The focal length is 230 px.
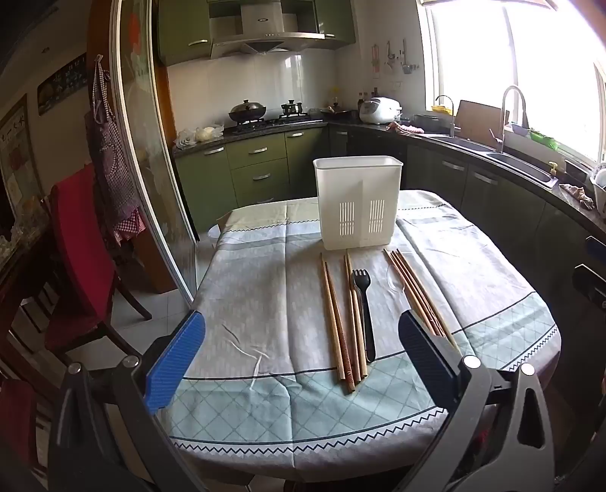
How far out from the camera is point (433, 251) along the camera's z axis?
0.39m

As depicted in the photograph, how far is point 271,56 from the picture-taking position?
1.67 metres

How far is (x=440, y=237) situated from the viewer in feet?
1.39

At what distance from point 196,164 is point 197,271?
78.1 centimetres

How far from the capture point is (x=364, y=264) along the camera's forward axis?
0.39 m

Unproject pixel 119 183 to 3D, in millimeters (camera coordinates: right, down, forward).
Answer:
(-857, -306, 820)

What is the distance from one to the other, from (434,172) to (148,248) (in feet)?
5.34

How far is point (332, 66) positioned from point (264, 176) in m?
1.51

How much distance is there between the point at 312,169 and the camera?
191.7 centimetres

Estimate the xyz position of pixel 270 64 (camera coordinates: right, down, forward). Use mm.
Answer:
(-289, -1764, 1721)

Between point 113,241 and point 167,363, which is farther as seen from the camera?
point 113,241

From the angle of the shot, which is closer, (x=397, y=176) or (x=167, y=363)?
(x=167, y=363)

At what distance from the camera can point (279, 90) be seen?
1.89 metres

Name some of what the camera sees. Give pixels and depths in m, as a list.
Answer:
- black plastic fork (363, 307): 0.307 m
- white plastic caddy (358, 202): 0.367 m

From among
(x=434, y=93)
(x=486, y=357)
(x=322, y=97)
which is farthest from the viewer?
(x=322, y=97)

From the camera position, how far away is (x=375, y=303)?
1.032 ft

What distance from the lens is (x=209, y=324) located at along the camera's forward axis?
12.09 inches

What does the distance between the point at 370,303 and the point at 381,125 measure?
1.49 m
